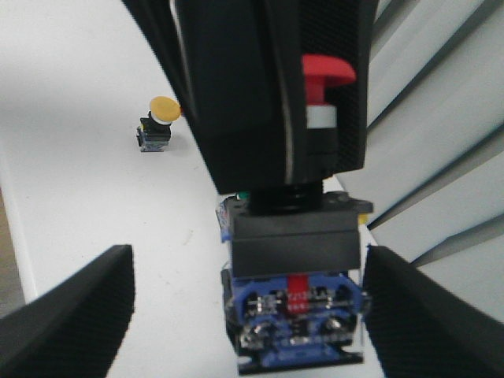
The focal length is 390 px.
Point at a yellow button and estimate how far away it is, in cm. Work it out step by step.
Position in the image: (165, 108)
Endpoints: (150, 101), (178, 116)
Span in the image = √((178 − 150)² + (116 − 101)²) = 32 px
Actual span ≈ 3.6 cm
Depth = focal length × actual span / span in the image = 390 × 3.6 / 32 = 43.9 cm
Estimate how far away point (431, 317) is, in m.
0.08
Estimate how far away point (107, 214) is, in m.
0.45
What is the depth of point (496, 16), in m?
0.45
